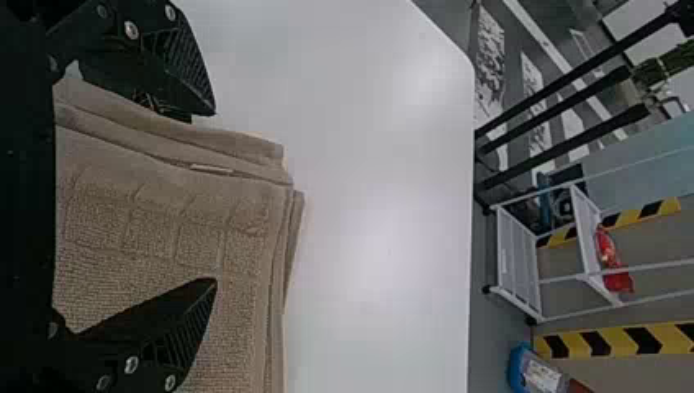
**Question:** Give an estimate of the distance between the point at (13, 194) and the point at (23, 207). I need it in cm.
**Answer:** About 0.4 centimeters.

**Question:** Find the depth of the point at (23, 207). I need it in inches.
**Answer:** About 3.7 inches from the camera.

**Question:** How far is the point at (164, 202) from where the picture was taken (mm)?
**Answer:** Roughly 244 millimeters.

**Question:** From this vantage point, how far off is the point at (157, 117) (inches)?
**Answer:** It's 10.1 inches away.

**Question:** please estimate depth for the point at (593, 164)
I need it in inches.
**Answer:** The point at (593, 164) sits about 88.4 inches away.

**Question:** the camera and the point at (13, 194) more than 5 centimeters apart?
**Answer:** yes

